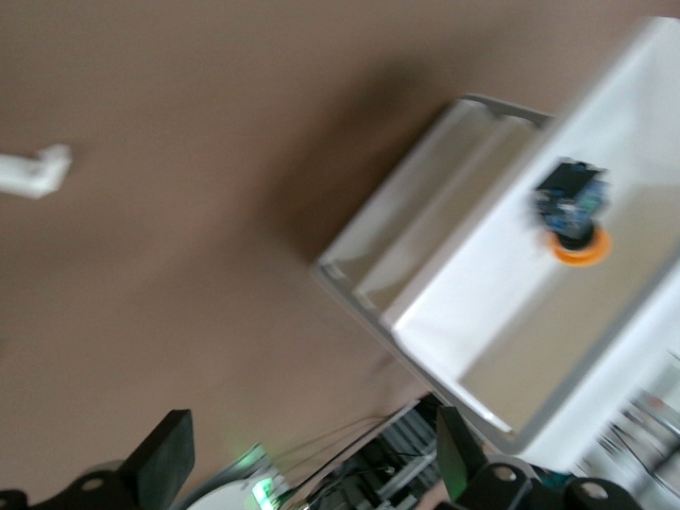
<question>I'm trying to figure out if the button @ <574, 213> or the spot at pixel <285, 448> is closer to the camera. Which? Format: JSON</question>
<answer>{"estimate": "button @ <574, 213>"}</answer>
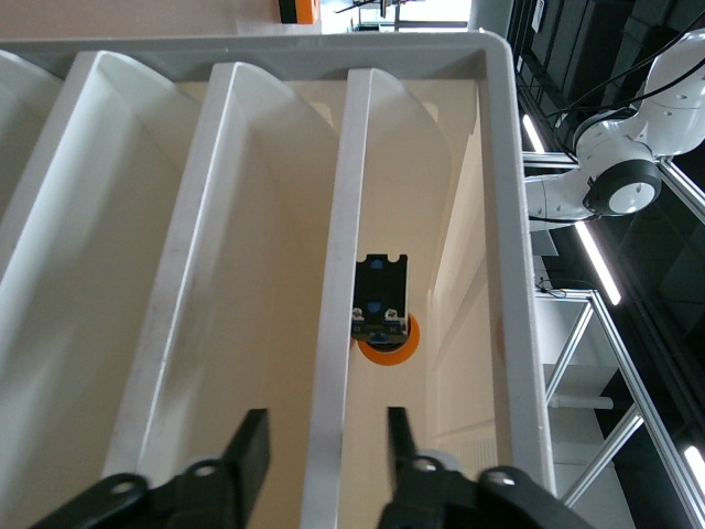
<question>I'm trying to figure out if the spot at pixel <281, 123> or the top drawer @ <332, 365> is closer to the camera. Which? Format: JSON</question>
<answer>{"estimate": "top drawer @ <332, 365>"}</answer>
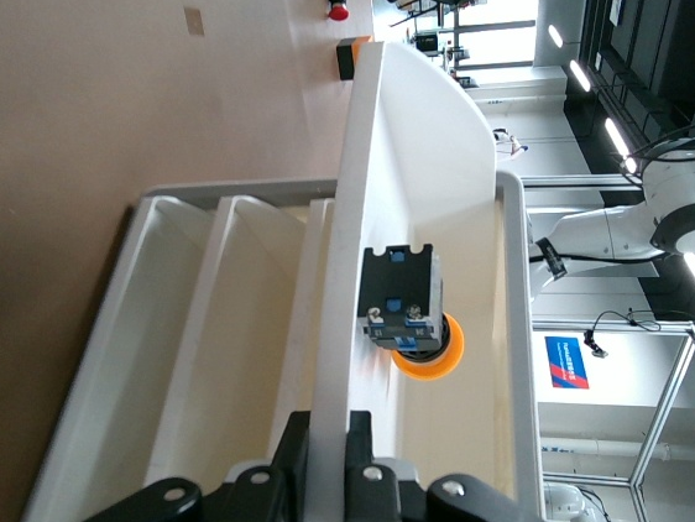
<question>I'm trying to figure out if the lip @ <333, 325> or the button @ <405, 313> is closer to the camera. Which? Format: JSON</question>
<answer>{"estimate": "lip"}</answer>
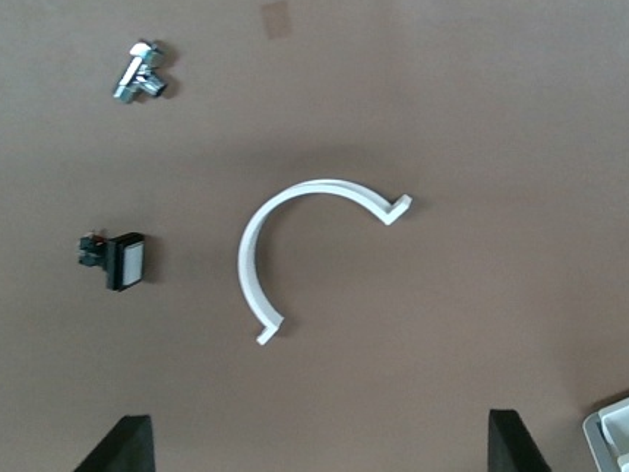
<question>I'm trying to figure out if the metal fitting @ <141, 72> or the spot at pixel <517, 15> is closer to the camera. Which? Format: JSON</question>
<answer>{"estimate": "spot at pixel <517, 15>"}</answer>
